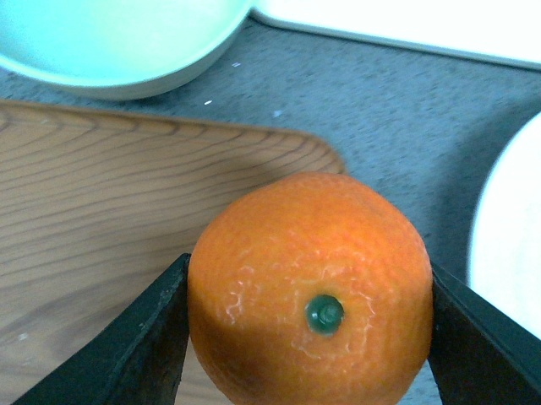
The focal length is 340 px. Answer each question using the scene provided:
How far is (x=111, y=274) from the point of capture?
0.16m

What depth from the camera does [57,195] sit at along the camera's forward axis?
16.0 cm

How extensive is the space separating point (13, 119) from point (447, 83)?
24.4cm

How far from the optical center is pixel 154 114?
0.597 ft

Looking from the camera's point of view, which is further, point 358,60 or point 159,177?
point 358,60

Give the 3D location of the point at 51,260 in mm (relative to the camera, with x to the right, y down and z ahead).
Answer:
(-101, 25, 155)

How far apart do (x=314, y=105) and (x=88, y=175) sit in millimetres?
126

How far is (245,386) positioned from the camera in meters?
0.08

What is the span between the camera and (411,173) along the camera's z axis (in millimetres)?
199

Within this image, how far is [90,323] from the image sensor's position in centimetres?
15.4

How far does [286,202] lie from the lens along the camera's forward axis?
0.08 m

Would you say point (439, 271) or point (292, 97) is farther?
point (292, 97)

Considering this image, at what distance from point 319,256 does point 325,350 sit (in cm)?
2.0

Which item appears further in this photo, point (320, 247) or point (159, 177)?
point (159, 177)

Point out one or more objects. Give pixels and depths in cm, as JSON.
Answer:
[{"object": "round bright orange fruit", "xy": [308, 279], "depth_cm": 7.4}]

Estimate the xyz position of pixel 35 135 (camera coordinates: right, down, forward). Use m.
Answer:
(-0.113, -0.035, 0.161)

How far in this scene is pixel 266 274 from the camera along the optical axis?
0.246ft

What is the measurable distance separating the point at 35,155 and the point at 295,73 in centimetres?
14.2
